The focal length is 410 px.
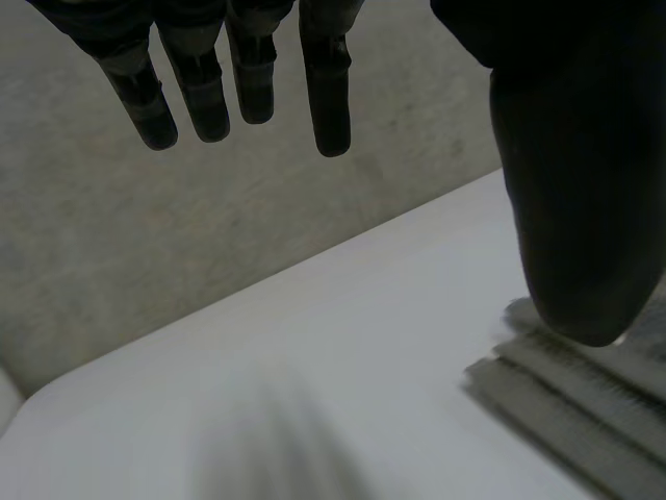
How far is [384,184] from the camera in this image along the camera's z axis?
27.72 inches

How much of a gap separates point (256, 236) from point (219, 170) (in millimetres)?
114

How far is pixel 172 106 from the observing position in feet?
1.842

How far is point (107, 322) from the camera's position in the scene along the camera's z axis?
58.1cm

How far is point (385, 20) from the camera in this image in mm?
650

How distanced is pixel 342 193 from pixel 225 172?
19.2 centimetres

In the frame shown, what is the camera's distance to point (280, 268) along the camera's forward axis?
66.0 centimetres

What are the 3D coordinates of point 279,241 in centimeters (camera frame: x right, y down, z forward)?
(-8.7, -2.0, 65.3)

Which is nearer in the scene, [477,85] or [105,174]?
[105,174]

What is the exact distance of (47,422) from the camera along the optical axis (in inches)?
17.95

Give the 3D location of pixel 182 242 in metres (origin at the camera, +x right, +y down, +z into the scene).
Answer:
(-0.222, -0.017, 0.599)

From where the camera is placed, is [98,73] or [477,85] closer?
[98,73]

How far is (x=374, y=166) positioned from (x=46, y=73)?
0.471 meters

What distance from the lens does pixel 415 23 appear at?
2.198ft

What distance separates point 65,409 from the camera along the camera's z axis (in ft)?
1.537

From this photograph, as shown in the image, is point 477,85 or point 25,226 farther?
point 477,85

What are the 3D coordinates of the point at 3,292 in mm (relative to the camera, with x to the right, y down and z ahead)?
(-432, 51, 530)

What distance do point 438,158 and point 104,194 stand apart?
54.0 centimetres

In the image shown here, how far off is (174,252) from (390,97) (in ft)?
1.397

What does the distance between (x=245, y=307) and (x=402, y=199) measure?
1.098 feet

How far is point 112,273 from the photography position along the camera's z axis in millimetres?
573
